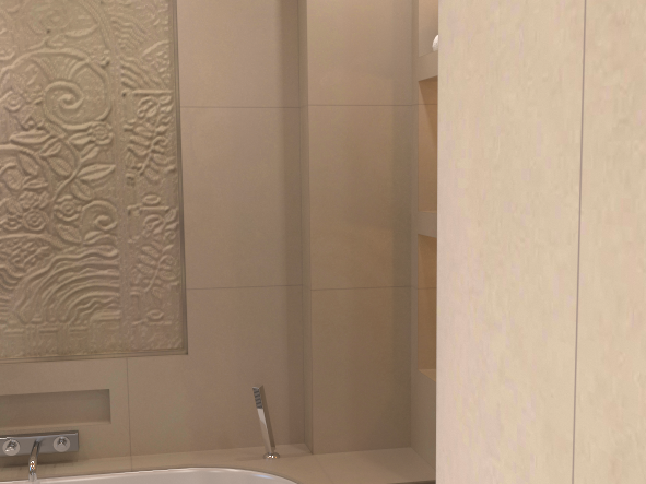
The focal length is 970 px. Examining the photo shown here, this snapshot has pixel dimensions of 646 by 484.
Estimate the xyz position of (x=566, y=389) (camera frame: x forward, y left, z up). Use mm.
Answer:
(454, -116, -70)

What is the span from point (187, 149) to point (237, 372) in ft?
2.70

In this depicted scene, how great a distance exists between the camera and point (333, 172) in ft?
11.2

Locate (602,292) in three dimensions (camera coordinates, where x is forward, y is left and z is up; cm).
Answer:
(42, -12, -2)

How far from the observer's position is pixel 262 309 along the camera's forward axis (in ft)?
11.6

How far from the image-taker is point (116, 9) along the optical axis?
3383 millimetres

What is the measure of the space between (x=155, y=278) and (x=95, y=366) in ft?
1.24

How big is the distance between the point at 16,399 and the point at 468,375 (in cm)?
310

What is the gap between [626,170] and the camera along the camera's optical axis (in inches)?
15.7

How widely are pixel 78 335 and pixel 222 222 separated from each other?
65 cm

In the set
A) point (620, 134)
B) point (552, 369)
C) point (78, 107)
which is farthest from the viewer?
point (78, 107)

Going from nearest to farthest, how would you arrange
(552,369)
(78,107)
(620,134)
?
(620,134)
(552,369)
(78,107)

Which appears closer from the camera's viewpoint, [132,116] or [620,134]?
[620,134]

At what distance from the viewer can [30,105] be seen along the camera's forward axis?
3.35 meters

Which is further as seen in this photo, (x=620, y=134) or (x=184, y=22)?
(x=184, y=22)

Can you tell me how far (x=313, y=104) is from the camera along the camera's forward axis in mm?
3367

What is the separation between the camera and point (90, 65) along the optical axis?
133 inches

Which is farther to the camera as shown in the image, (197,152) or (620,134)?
(197,152)

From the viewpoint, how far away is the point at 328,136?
11.1ft

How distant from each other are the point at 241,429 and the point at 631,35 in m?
3.28

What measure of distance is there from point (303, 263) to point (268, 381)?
1.50 feet

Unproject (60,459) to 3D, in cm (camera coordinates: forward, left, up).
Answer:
(343, 93, -77)

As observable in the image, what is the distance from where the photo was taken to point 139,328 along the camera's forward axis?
3.48 m
